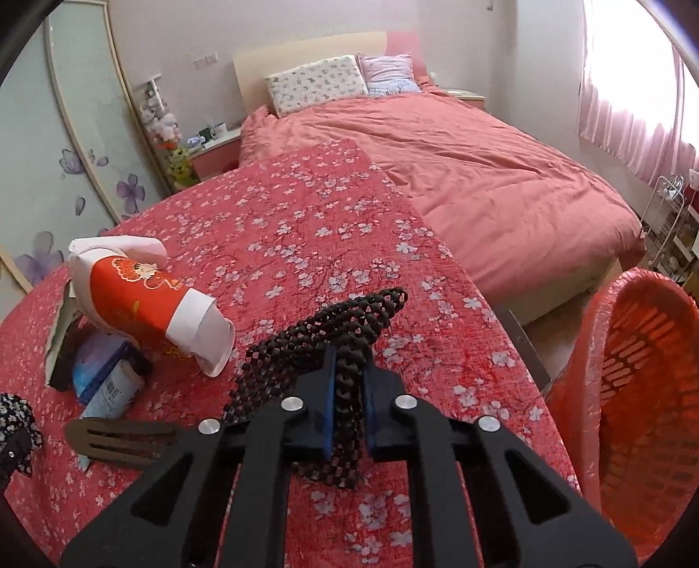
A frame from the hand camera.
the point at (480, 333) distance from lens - 0.133 m
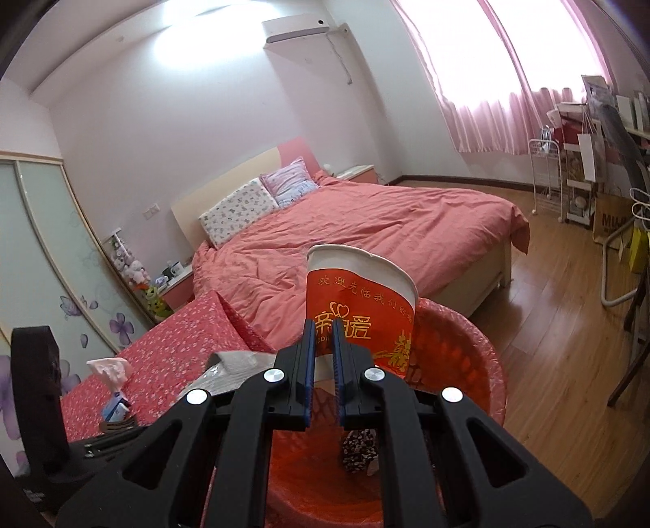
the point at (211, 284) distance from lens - 1.342 m
